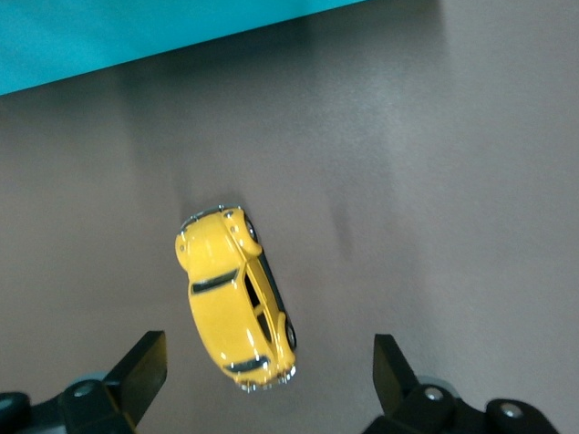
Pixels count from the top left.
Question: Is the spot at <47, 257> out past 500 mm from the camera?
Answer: no

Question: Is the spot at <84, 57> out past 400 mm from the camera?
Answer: no

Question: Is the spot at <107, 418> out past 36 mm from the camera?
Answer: yes

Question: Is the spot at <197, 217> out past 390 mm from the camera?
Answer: no

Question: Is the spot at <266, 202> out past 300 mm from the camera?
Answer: no

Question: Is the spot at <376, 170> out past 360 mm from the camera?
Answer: no

